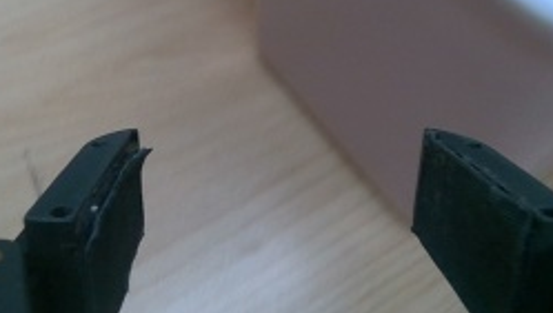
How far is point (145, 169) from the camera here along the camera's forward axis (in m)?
0.229

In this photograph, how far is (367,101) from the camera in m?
0.201

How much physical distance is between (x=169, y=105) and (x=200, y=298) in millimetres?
101

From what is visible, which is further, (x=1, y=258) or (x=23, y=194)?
(x=23, y=194)

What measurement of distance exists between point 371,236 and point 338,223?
0.051 feet

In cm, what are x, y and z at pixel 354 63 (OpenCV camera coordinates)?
(3.1, -3.7, 19.5)

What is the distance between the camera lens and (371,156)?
219 mm

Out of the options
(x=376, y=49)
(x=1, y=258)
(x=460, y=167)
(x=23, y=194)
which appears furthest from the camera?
(x=23, y=194)

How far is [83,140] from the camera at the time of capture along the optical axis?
233 mm

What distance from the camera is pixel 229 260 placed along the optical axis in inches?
8.31

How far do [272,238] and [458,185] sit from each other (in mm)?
136

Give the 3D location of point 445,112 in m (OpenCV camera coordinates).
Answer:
(0.057, -0.015, 0.169)

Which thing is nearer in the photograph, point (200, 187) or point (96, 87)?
point (200, 187)

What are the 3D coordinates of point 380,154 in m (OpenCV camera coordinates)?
(0.044, -0.001, 0.213)

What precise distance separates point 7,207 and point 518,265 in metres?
0.211

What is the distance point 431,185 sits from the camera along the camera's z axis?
0.327 feet

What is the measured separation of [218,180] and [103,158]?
0.146 m

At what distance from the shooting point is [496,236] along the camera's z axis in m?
0.081

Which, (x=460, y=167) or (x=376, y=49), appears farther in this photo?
(x=376, y=49)

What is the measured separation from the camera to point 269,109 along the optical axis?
0.253 metres

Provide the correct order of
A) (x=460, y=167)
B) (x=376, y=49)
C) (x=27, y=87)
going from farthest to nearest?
(x=27, y=87) > (x=376, y=49) > (x=460, y=167)

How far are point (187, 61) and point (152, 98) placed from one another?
0.104 ft

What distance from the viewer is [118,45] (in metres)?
0.266
